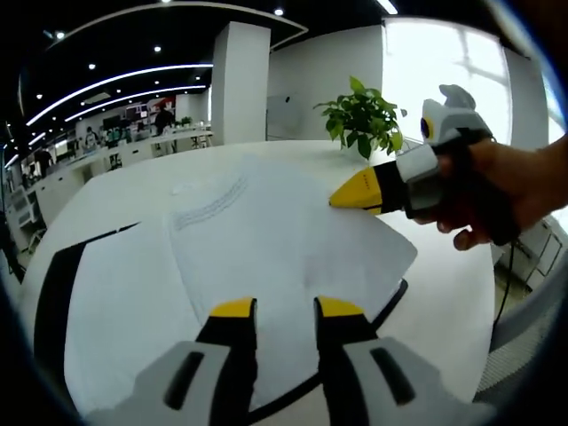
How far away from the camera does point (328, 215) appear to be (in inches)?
6.51

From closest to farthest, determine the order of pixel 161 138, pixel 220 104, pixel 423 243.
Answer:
pixel 423 243, pixel 161 138, pixel 220 104

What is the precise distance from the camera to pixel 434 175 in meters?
0.104

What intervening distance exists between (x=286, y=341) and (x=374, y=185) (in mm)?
141

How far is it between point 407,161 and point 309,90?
10.554ft

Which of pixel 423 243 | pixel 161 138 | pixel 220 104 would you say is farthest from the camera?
pixel 220 104

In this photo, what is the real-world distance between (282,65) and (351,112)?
3.357 meters

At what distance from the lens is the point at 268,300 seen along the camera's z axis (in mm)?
147

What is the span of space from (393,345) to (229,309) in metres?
0.083

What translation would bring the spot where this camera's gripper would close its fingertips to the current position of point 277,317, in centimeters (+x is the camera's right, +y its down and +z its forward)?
(-1.0, 2.5, 1.8)

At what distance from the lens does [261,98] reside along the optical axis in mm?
2526

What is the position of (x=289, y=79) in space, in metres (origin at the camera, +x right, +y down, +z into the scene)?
(0.070, -2.485, 2.827)

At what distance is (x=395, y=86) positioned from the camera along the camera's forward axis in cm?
163.2

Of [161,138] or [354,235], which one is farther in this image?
[161,138]

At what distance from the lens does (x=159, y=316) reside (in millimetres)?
117

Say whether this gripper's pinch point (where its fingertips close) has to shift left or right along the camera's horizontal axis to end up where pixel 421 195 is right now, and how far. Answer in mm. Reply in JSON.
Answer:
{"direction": "right", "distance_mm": 101}

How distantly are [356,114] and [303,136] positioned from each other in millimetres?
2474

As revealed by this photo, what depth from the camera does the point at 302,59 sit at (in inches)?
98.53

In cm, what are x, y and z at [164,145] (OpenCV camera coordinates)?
(-289.1, -160.2, 356.1)

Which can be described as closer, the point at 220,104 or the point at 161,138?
the point at 161,138

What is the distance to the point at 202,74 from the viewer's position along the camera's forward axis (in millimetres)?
4421

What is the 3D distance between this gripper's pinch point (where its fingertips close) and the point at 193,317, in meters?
0.086

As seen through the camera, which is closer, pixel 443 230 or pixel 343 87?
pixel 443 230

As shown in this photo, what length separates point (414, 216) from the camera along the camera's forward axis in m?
0.133

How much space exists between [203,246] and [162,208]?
17.3 centimetres

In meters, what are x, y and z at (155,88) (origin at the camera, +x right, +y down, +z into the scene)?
(-4.304, -4.129, 3.975)

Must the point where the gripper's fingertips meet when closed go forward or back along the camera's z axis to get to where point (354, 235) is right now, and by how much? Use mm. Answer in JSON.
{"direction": "forward", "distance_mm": 34}
